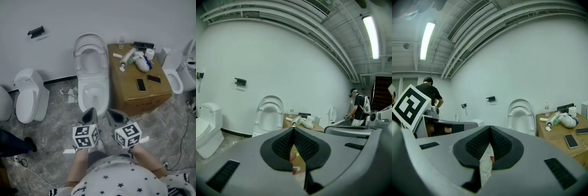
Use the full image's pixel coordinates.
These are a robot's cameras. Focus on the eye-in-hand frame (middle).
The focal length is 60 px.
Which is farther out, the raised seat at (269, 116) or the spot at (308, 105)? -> The spot at (308, 105)
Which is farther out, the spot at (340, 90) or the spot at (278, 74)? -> The spot at (340, 90)
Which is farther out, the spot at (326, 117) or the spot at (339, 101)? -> The spot at (339, 101)
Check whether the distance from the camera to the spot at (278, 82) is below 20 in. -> No
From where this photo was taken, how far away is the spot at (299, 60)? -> 42.3 in
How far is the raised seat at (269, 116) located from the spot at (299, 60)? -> 46.5 in
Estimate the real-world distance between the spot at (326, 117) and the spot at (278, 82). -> 50.0 in
